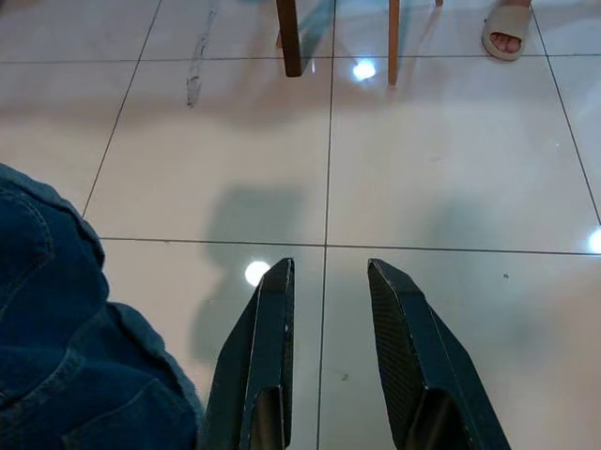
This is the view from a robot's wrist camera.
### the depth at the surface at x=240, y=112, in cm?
I'd say 97.6 centimetres.

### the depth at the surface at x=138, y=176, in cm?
I'd say 91.9 centimetres.

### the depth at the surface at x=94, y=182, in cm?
I'd say 92.3 centimetres.

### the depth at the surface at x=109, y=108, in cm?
I'd say 102.0 centimetres.

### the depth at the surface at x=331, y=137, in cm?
I'd say 92.3 centimetres.

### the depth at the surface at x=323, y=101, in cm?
I'd say 97.2 centimetres.

